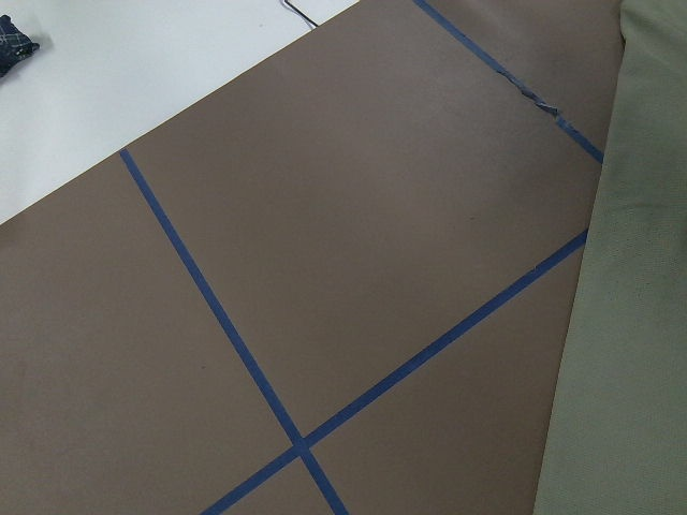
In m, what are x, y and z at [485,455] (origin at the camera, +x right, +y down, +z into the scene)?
(0.118, 0.162, 0.415)

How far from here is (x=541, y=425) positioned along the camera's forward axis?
16.46 inches

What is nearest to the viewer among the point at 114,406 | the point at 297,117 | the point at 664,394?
the point at 664,394

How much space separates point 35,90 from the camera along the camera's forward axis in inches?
31.18

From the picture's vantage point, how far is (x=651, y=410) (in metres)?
0.410

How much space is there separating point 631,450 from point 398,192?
1.010ft

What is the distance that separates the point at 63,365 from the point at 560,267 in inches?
19.32

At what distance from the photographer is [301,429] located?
442 mm

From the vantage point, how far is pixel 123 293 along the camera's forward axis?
0.516 m

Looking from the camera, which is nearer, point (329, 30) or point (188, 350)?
point (188, 350)

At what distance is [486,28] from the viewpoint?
0.585m

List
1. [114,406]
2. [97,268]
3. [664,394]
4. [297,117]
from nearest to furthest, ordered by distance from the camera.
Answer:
[664,394] < [114,406] < [97,268] < [297,117]

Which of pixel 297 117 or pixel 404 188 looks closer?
pixel 404 188

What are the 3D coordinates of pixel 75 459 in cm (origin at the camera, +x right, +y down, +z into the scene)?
(-24.6, 18.3, 45.6)

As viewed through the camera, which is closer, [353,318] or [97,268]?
[353,318]

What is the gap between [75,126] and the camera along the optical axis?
0.752 meters

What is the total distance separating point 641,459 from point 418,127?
0.375 meters

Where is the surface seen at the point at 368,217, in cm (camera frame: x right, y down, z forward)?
(2.5, -4.4, 51.3)

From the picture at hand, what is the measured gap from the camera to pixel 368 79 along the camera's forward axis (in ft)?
1.902

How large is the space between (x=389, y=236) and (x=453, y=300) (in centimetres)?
9.1

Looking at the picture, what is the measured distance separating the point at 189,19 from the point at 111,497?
0.701 m

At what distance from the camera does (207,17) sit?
0.800 meters

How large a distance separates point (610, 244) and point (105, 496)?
51.4 cm
